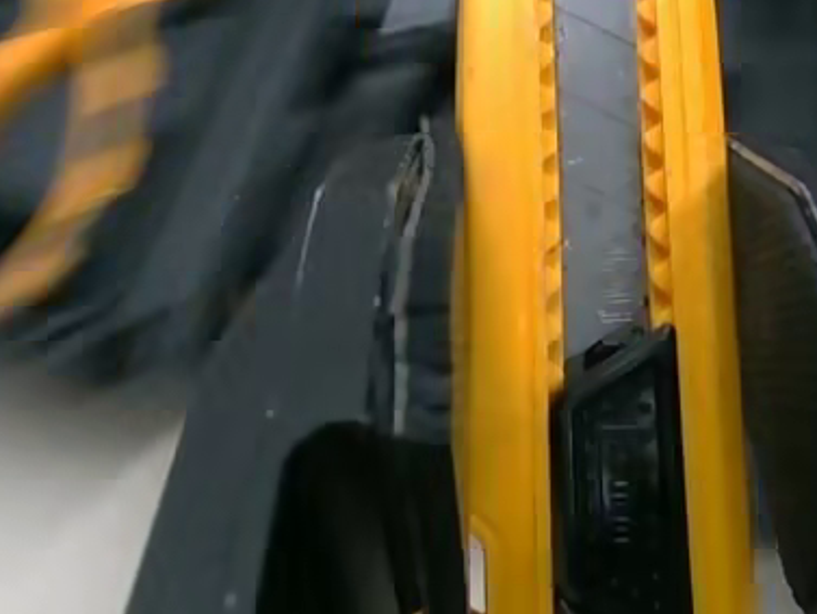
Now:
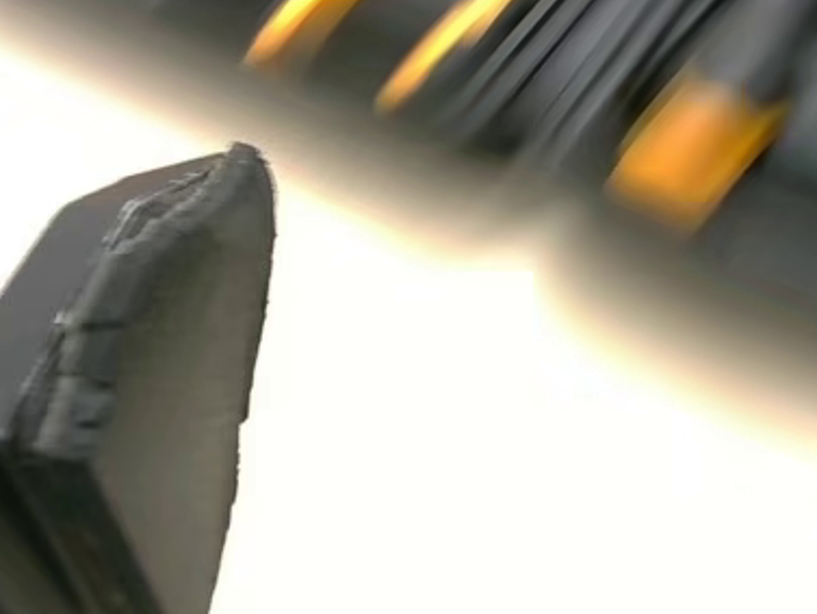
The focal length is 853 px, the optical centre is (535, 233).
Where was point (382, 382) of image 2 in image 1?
out of view
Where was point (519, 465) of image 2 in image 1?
out of view
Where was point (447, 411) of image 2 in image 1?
out of view
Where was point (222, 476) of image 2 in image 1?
on the gripper
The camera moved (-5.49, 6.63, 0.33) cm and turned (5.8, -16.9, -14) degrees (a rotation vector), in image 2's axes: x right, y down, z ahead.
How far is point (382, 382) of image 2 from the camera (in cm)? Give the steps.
Match in image 1: out of view, so can't triangulate
Depth by eye ≈ 17.1 cm
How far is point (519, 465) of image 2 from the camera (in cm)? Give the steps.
Match in image 1: out of view, so can't triangulate
Depth by eye ≈ 15.7 cm
